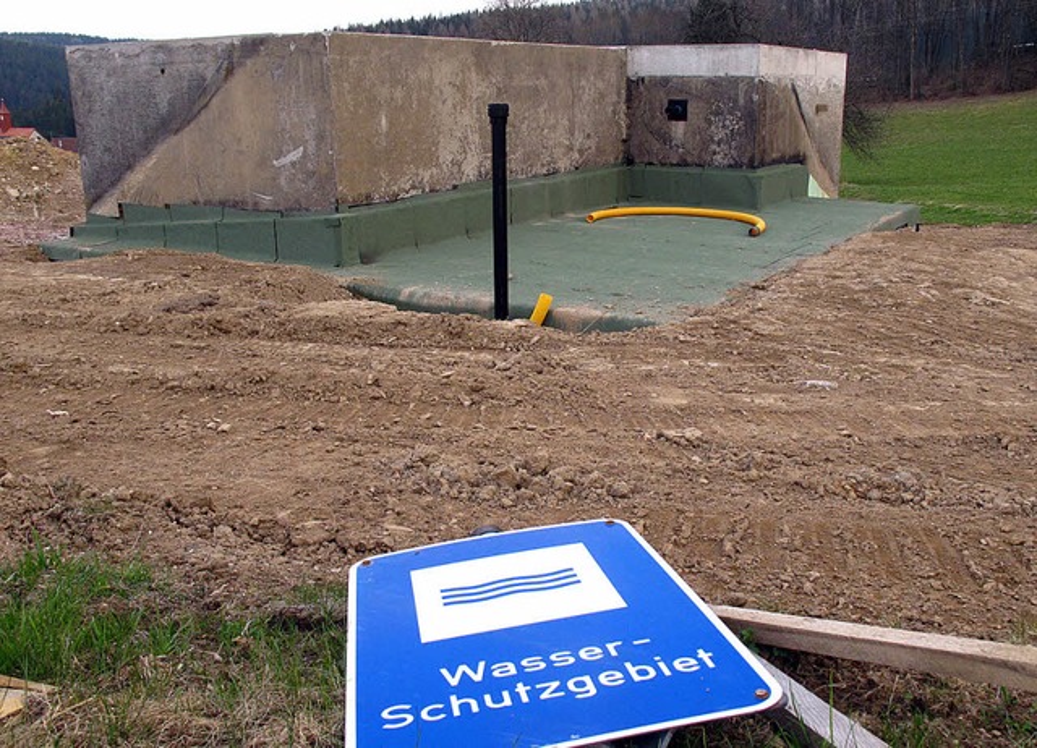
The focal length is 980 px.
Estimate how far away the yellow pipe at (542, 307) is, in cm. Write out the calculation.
Opposite edges: (548, 294), (535, 324)
Real size ≈ 21.5 cm
Size in pixels = √((548 − 535)² + (324 − 294)²) = 33 px
Depth = focal length × real size ÷ size in pixels = 980 × 21.5 ÷ 33 = 638.5 cm
